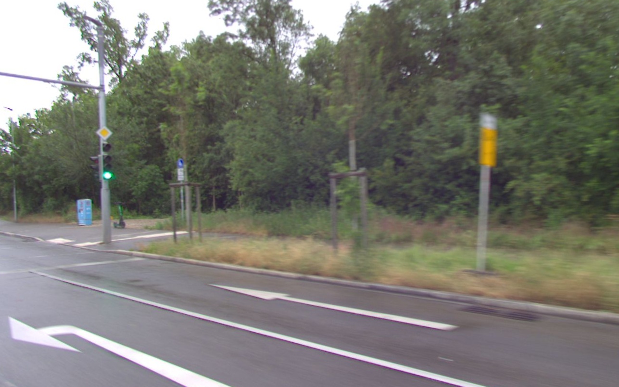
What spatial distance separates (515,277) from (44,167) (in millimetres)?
34107

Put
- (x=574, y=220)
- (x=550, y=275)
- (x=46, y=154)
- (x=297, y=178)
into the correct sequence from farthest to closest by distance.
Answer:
(x=46, y=154) > (x=297, y=178) > (x=574, y=220) > (x=550, y=275)

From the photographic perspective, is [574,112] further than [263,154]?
No

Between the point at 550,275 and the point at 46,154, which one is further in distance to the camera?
the point at 46,154

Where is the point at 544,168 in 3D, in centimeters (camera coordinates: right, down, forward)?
(663, -69, 1330)

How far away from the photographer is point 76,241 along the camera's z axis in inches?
793

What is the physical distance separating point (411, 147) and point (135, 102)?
113 ft

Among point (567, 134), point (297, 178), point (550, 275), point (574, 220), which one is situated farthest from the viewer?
point (297, 178)

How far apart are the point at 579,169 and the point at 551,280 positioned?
831 centimetres

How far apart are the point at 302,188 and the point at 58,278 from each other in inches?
406

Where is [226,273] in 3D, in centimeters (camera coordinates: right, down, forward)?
(-191, 179, 1119)

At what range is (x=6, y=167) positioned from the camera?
36088mm

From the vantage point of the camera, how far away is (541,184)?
1346 cm

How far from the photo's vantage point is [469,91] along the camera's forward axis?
15.8 meters

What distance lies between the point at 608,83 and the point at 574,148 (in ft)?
12.6

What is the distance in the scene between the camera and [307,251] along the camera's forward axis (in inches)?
399

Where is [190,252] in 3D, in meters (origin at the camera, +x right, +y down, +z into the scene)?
(-3.11, 1.52, 12.76)

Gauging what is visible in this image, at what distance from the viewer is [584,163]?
13.5 meters

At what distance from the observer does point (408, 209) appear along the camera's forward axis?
1706 cm

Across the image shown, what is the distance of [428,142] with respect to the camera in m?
15.7

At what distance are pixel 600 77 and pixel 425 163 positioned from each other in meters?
5.93

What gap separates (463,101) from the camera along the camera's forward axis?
16.8 metres

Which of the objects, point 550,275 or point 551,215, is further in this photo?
point 551,215
